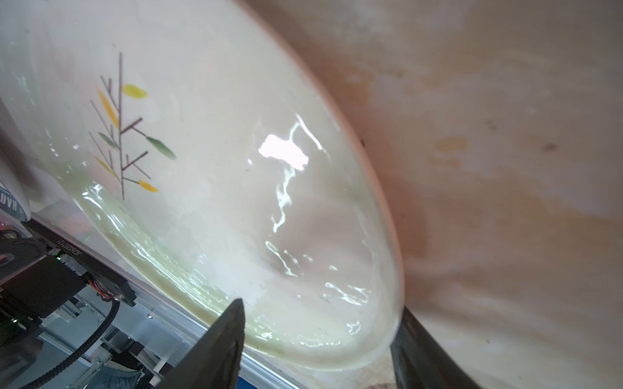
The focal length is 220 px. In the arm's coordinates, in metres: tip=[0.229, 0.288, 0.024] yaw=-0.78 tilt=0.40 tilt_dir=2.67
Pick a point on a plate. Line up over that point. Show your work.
Plate: at (182, 126)
Where the gripper would land: (322, 290)
Gap right in the picture ≈ -0.048 m
Gap up in the picture ≈ 0.071 m
Picture right, in the arm's axes = (cos(yaw), sin(yaw)) = (cos(-0.78), sin(-0.78)) = (0.711, -0.703)
Picture up, in the arm's axes = (-sin(yaw), cos(yaw)) = (0.703, 0.711)
Move = gap right × picture right + gap up × picture up = -0.048 × (0.711, -0.703) + 0.071 × (0.703, 0.711) = (0.016, 0.084) m
Goal = tip + move = (0.229, 0.288) + (0.016, 0.084) = (0.245, 0.372) m
Distance to move = √(0.016² + 0.084²) = 0.086 m
Lined up to begin with (within 0.02 m)? 0.086 ≥ 0.02, so no
